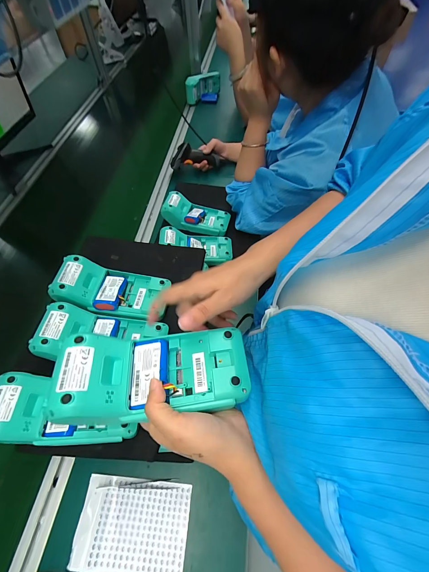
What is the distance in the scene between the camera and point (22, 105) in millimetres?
883

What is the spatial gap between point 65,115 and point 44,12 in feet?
3.195

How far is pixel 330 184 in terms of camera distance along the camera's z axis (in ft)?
1.183

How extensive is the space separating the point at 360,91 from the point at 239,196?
0.293 meters

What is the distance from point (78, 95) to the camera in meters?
1.287

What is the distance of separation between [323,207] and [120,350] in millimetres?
289

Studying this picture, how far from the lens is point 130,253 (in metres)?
0.508

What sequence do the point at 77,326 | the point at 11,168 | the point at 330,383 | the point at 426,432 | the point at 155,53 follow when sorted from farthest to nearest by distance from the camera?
1. the point at 155,53
2. the point at 11,168
3. the point at 77,326
4. the point at 330,383
5. the point at 426,432

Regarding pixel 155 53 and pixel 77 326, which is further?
pixel 155 53

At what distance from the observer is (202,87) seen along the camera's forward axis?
1051 mm

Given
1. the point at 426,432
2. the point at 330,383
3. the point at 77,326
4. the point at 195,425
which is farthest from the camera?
the point at 77,326

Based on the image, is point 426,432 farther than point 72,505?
No

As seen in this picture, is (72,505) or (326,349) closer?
(326,349)

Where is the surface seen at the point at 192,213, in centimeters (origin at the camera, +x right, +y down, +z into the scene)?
(-5.6, -18.8, 68.2)

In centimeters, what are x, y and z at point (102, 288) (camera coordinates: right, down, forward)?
(-17.8, 0.5, 41.5)

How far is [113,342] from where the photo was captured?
25.7 centimetres

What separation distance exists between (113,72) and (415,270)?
153.8cm

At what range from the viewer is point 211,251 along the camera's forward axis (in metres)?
0.657

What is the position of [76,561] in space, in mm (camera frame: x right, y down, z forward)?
(-195, 390, 359)

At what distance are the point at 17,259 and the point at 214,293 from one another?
0.824 meters

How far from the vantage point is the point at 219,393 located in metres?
0.231

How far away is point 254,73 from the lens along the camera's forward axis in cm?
49.3

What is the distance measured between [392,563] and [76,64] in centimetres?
171.6
